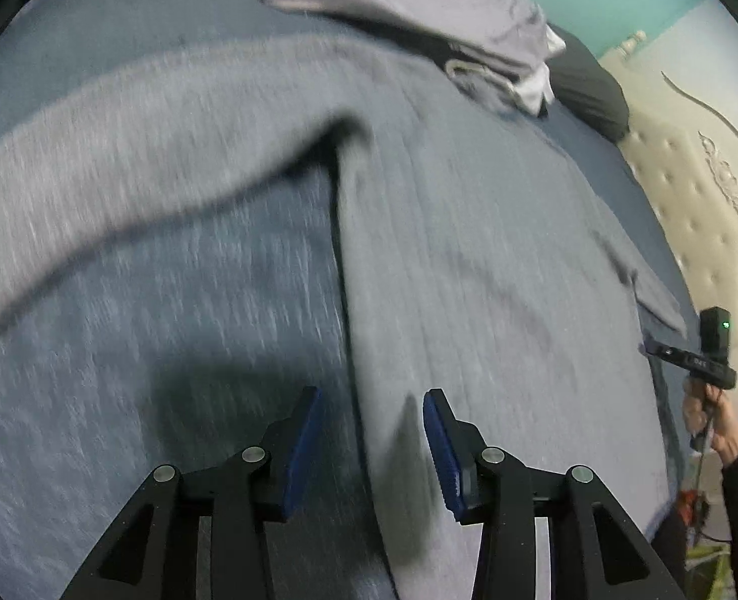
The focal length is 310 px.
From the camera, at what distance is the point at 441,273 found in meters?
0.18

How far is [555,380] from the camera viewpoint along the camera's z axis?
7.81 inches

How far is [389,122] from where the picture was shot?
207 mm

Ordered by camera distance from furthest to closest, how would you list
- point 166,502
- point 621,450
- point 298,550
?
point 621,450 → point 298,550 → point 166,502

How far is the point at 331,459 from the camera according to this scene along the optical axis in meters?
0.12

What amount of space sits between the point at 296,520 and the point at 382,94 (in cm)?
29.5

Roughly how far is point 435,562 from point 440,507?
0.03 m

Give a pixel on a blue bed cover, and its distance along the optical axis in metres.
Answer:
[170, 347], 0.105 metres

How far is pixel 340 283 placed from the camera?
0.491 ft

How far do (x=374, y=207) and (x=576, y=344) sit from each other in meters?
0.21

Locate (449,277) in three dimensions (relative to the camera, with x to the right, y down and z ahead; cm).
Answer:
(4.8, -1.4, 18.0)

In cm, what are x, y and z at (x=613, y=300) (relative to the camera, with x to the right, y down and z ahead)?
(31.4, -0.3, 31.0)

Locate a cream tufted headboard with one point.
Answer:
[689, 196]

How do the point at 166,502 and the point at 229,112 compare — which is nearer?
the point at 166,502

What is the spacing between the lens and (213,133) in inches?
5.15

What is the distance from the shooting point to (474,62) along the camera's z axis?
345 mm

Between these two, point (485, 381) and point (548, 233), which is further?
point (548, 233)

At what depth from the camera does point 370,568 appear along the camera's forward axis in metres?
0.10

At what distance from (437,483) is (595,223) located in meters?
0.43
